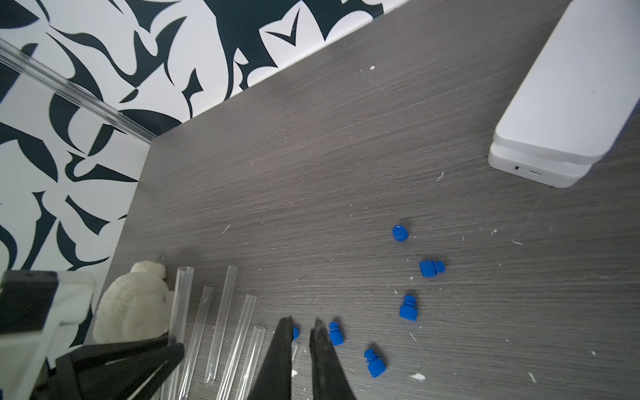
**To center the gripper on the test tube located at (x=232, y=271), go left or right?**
Left, as far as I can tell.

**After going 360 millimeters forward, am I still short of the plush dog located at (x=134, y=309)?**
No

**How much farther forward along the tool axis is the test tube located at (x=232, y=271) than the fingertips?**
Something like 224 millimeters.

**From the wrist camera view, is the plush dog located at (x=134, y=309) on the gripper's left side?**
Yes

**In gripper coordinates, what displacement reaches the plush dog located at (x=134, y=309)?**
It's 252 millimeters left, 184 millimeters down and 159 millimeters forward.

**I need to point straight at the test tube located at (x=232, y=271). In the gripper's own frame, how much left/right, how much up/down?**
You'd move 131 millimeters left and 177 millimeters down.

